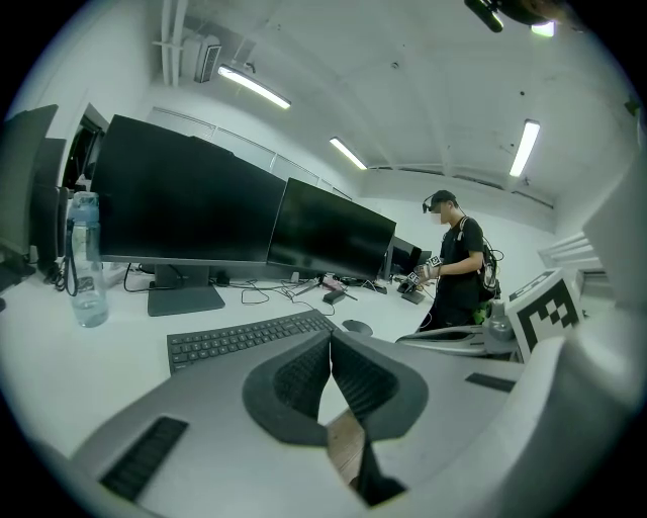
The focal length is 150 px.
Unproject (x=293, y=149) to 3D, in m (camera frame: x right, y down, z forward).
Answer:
(-0.705, -2.278, 2.785)

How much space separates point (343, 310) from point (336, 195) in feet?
1.60

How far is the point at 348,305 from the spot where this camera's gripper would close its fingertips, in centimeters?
60.9

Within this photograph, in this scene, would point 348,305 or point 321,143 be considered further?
point 321,143

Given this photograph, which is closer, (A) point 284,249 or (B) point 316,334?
(B) point 316,334

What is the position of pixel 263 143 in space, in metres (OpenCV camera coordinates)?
(-1.197, -2.147, 2.354)

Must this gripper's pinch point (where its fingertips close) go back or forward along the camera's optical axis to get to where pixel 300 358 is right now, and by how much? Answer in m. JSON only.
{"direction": "back", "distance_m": 0.037}

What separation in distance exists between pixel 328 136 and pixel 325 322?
13.744ft

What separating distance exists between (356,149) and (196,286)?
4496 mm

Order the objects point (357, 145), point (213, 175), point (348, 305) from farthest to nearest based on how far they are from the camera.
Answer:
1. point (357, 145)
2. point (348, 305)
3. point (213, 175)

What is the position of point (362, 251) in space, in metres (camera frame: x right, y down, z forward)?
(0.183, -0.032, 0.782)

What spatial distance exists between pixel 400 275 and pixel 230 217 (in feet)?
5.99

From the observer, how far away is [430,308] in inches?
38.18

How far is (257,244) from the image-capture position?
0.50 metres

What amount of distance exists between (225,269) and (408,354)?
64.8cm

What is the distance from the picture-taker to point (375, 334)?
487mm

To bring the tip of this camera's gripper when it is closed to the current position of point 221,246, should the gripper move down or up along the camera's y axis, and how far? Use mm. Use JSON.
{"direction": "up", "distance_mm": 87}

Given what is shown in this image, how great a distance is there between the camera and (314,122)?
2.83m

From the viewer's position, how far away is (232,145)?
201.7cm

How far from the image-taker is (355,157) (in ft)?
9.60

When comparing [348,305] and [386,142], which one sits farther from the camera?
[386,142]

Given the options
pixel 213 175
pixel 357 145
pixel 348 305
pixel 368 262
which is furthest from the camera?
pixel 357 145

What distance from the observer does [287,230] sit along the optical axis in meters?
0.60

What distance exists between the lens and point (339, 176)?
3853 millimetres

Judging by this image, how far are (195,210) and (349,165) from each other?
4541 mm

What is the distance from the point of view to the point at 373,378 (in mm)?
64

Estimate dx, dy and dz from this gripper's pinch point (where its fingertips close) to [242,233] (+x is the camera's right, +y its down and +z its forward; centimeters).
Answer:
(-27.5, -13.0, 33.2)
